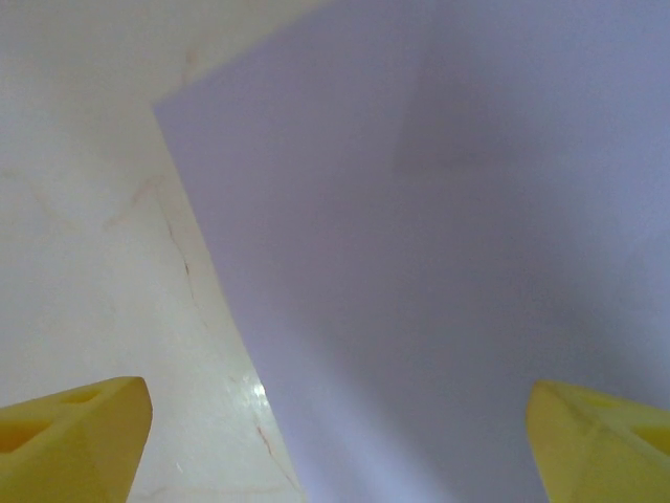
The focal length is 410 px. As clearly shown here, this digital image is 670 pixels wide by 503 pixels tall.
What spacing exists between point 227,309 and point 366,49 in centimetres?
10.2

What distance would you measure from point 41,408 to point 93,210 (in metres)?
0.117

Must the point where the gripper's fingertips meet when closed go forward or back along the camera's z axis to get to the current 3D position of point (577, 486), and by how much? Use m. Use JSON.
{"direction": "back", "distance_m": 0.018}

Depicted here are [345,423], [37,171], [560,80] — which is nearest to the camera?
[560,80]

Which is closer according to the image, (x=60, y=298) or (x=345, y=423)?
(x=345, y=423)

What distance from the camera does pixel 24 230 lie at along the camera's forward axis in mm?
194

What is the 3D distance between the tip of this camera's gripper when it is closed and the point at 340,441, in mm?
68

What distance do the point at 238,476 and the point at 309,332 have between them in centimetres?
8.4

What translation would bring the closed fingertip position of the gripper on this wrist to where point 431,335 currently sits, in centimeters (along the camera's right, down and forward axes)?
(2.9, -0.8, 3.3)

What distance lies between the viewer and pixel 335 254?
0.132 meters

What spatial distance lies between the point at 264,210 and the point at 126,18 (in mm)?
82

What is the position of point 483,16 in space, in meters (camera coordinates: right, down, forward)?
(0.037, -0.058, 0.100)

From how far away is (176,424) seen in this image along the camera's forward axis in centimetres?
18.5

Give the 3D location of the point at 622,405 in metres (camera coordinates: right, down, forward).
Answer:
(0.055, 0.029, 0.077)

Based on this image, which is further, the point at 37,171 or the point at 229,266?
the point at 37,171

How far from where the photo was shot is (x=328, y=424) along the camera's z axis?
0.152 metres

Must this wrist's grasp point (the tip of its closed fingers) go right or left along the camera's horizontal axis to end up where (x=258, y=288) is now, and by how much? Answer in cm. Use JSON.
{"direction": "left", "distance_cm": 2.8}

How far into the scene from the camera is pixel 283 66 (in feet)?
0.404

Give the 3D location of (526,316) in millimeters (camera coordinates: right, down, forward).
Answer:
(54, 18, 114)

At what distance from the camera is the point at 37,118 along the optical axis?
17.0 centimetres

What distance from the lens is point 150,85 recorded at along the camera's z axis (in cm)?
14.4

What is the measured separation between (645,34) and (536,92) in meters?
0.023

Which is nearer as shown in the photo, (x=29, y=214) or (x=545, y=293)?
(x=545, y=293)

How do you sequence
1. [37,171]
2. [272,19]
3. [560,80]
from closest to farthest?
[560,80] < [272,19] < [37,171]

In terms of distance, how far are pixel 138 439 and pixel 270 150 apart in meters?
0.088

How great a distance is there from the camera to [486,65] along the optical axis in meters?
0.102

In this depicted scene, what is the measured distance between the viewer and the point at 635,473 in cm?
6.2
